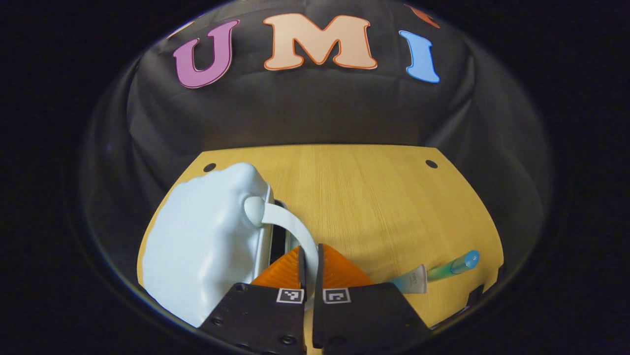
How much distance separates the camera from pixel (x=404, y=228)?
(A) 111.5 centimeters (B) 32.3 centimeters (C) 60.0 centimeters (D) 207.2 centimeters
B
Measure how far the wooden table at (x=373, y=197) and pixel (x=347, y=154) are from each other.
(A) 4.9 centimeters (B) 2.3 centimeters (C) 10.5 centimeters (D) 22.7 centimeters
D
How far from pixel (x=337, y=174) is pixel (x=389, y=263)?
(A) 31.9 centimeters (B) 45.1 centimeters
A
